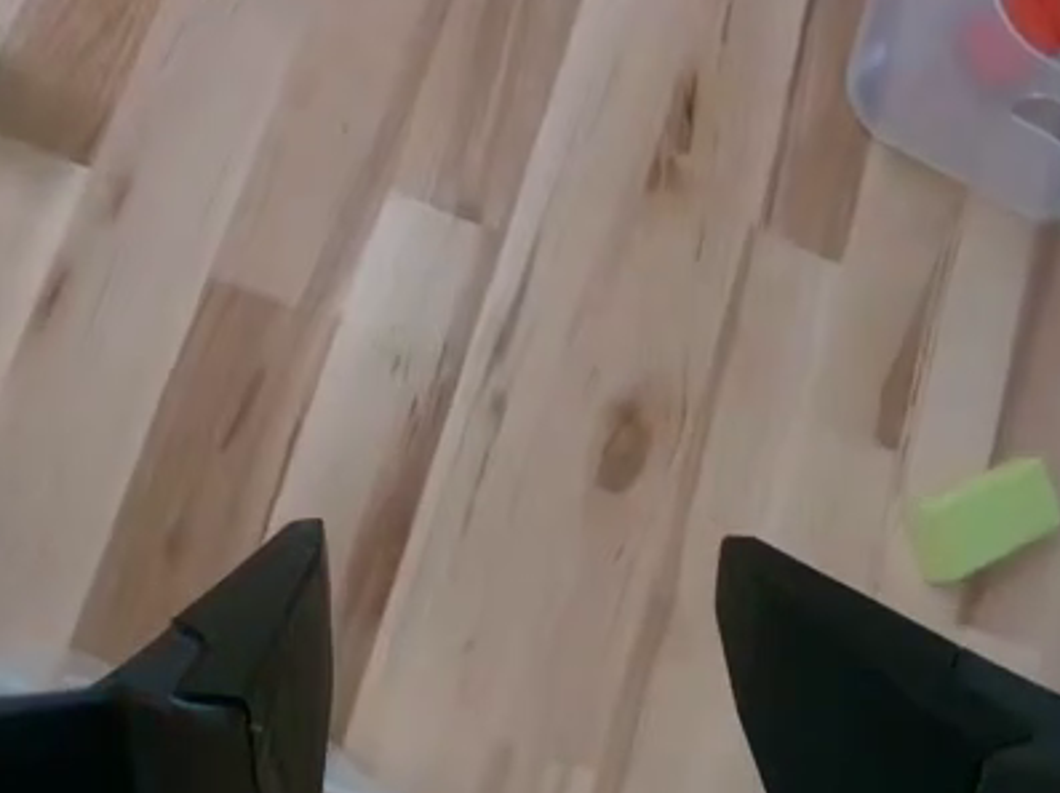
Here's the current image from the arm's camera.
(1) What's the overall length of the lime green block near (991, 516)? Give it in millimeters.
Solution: about 63 millimeters
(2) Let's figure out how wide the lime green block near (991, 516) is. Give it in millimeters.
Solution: about 32 millimeters
